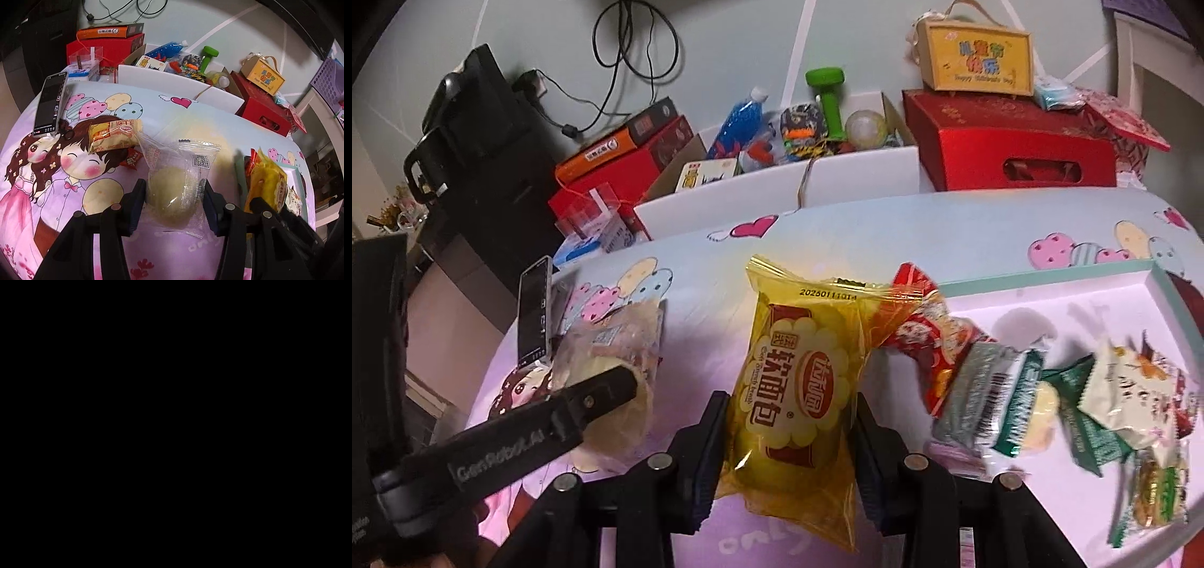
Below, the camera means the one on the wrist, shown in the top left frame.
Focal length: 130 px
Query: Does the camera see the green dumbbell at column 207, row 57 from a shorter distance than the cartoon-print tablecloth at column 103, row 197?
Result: no
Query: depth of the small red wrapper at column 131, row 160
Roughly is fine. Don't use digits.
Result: twenty centimetres
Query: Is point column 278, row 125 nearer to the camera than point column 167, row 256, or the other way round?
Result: point column 167, row 256
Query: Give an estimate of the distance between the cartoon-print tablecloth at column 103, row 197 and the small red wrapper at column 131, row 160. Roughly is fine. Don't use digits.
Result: seven centimetres
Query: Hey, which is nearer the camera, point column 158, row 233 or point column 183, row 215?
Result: point column 183, row 215
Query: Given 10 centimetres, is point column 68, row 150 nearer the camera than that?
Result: no
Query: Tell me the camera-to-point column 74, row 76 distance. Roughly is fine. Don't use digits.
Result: thirty-one centimetres
